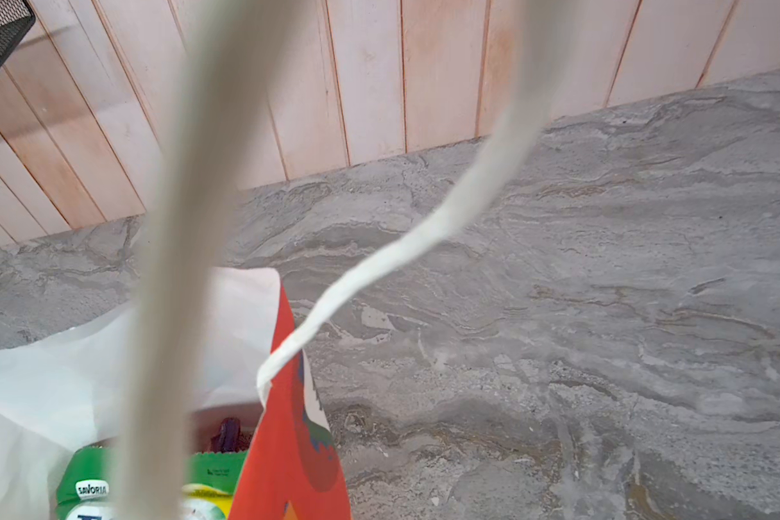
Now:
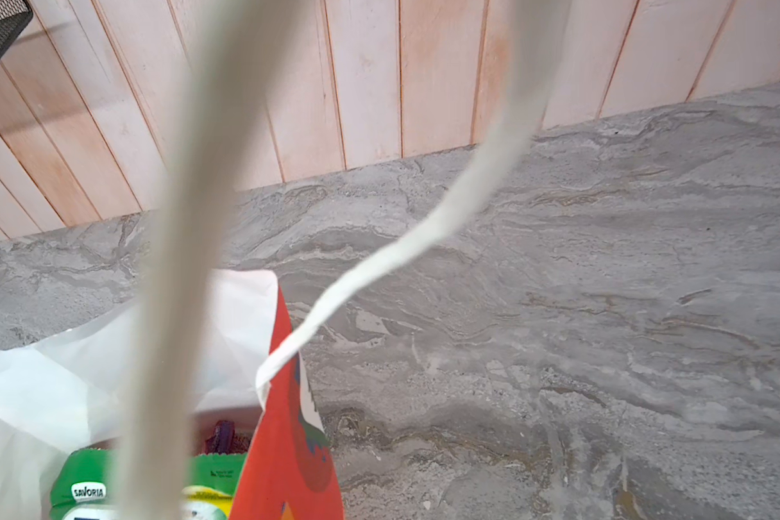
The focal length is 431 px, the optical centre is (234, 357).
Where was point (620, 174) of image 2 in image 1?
[629, 164]
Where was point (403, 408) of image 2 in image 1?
[410, 404]
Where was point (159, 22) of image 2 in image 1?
[160, 22]
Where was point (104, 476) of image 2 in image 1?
[106, 474]
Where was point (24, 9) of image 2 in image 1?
[26, 13]
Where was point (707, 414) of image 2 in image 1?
[722, 405]
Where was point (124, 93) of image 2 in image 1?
[126, 95]
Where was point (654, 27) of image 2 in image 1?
[662, 14]
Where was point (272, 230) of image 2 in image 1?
[276, 228]
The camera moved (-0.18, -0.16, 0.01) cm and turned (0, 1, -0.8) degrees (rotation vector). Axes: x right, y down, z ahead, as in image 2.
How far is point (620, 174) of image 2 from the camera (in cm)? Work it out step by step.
Match in image 1: (629, 164)
Lens distortion: small, but non-square pixels can throw off triangulation
Estimated depth ≈ 39.9 cm
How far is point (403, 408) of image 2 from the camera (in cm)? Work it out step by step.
Match in image 1: (410, 404)
Lens distortion: small
Without the rotation = (410, 404) rotated by (0, -1, 0.8) degrees = (401, 406)
Parallax in x = 401 − 403 = -2 px, too small to triangulate
Estimated depth ≈ 35.8 cm
